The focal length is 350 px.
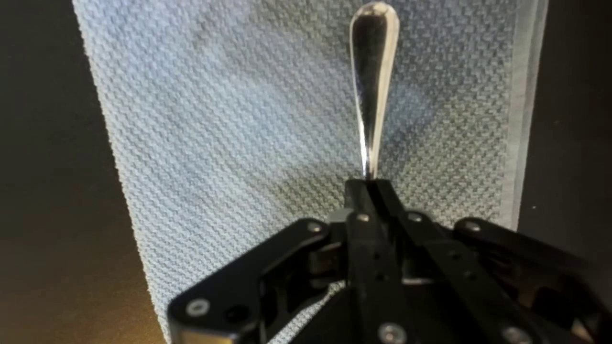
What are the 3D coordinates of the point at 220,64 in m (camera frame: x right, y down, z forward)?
(-0.042, -0.052, 0.168)

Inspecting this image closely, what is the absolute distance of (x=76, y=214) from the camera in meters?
0.21

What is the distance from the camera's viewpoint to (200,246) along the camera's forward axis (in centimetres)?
20.3

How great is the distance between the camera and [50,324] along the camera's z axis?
0.24 m

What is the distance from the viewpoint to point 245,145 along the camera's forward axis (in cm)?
17.9

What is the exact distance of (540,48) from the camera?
0.16 metres

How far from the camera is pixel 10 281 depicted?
0.24 meters

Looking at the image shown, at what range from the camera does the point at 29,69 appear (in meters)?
0.19

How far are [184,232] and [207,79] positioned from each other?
0.286ft

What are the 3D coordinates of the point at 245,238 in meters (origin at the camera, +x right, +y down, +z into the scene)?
(-0.035, 0.037, 0.199)

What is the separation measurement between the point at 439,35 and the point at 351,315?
5.05 inches

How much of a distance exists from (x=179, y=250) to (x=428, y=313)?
0.16m

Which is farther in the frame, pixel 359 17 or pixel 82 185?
pixel 82 185

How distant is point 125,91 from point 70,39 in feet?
0.13

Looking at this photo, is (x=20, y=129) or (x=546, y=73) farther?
(x=20, y=129)

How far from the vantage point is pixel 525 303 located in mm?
105

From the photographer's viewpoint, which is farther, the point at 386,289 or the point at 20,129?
the point at 20,129
